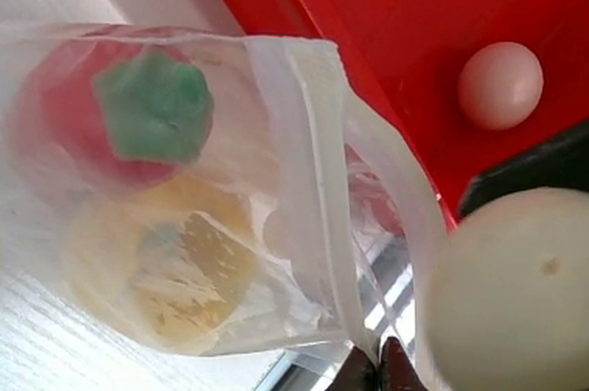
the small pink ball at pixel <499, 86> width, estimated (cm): 4.6
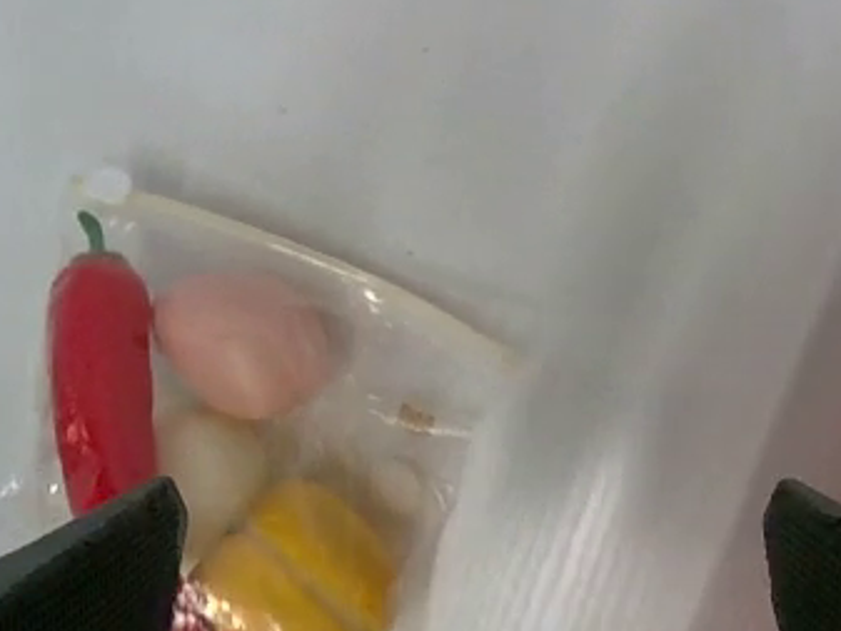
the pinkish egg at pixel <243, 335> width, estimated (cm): 5.8
